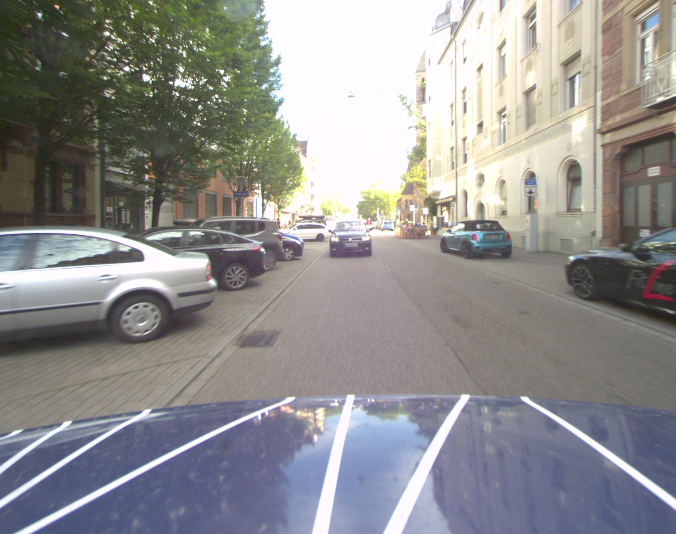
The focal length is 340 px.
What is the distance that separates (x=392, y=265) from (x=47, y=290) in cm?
989

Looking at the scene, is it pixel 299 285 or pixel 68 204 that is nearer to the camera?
pixel 299 285

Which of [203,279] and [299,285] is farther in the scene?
[299,285]

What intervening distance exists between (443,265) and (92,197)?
15657mm

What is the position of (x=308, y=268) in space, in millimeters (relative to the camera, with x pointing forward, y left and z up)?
(12342, 996, -16)

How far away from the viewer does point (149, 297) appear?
445 centimetres

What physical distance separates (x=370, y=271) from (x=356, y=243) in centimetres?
367

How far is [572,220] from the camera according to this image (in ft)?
39.2

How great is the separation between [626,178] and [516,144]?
23.5 ft

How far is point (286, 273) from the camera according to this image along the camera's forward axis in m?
11.1

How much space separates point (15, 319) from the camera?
388 centimetres

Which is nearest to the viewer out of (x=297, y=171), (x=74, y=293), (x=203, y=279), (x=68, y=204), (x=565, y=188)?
(x=74, y=293)

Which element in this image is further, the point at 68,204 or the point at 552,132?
the point at 68,204

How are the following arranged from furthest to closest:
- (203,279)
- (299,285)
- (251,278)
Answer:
(299,285), (251,278), (203,279)

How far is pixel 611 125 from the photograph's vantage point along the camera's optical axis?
9.48 meters

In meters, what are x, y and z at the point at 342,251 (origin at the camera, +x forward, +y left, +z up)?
(14.42, -0.25, 0.71)

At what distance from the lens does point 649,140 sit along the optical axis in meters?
8.39

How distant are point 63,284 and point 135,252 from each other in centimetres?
91

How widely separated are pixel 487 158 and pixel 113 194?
20.7 m

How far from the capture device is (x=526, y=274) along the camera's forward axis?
9323mm

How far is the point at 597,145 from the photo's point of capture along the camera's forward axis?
33.8ft

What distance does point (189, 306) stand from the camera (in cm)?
473

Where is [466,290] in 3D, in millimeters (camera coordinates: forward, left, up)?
(7742, -2974, -509)
